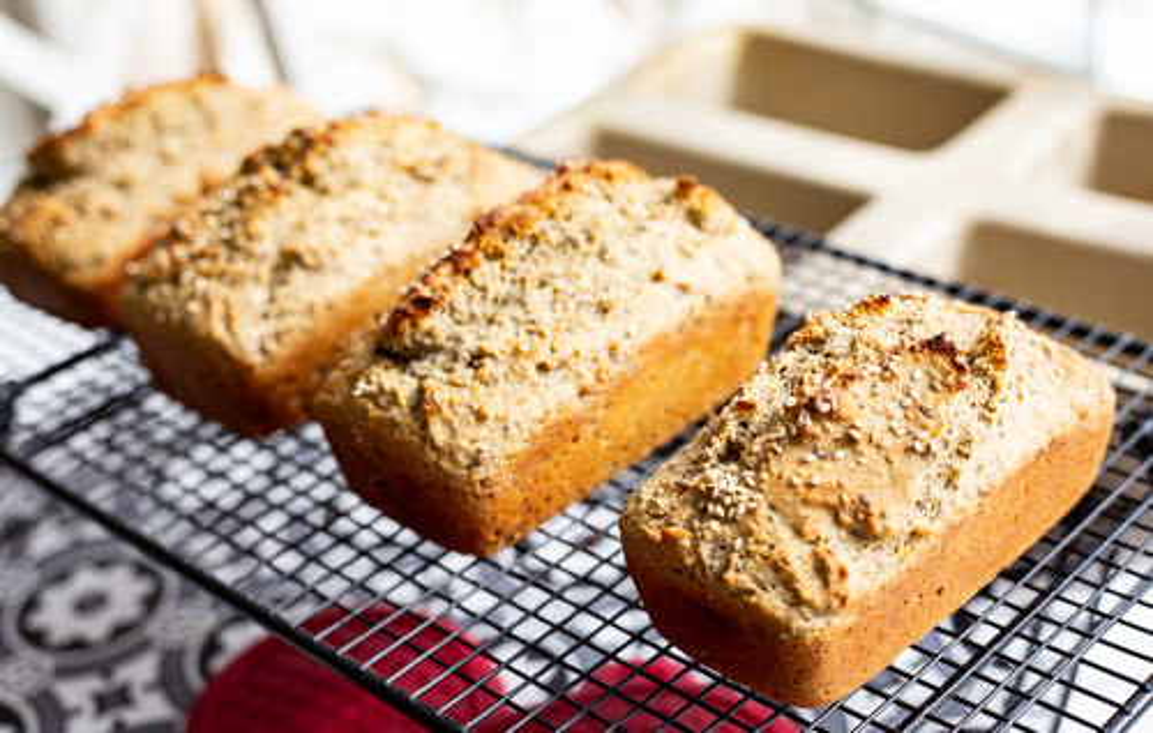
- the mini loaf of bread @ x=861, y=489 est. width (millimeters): 80
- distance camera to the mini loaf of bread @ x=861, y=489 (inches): 18.9
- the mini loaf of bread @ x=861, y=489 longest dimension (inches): 5.1
